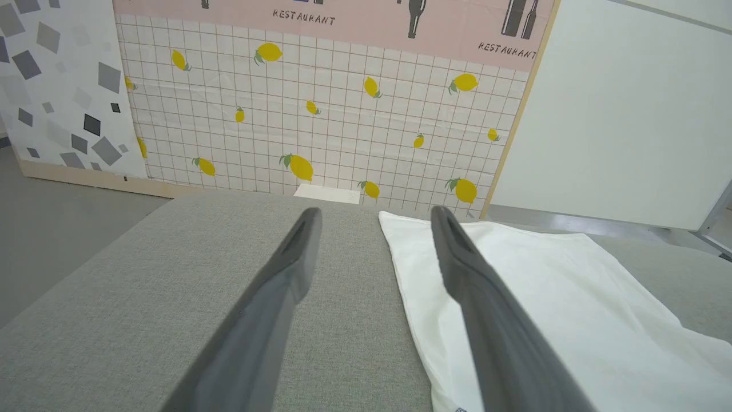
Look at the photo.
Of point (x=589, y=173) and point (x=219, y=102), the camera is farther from point (x=589, y=173).
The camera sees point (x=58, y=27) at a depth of 80 cm.
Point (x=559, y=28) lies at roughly 91 cm from the camera.
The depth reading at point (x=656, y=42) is 92 cm.
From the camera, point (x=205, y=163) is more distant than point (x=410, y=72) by 17 cm.
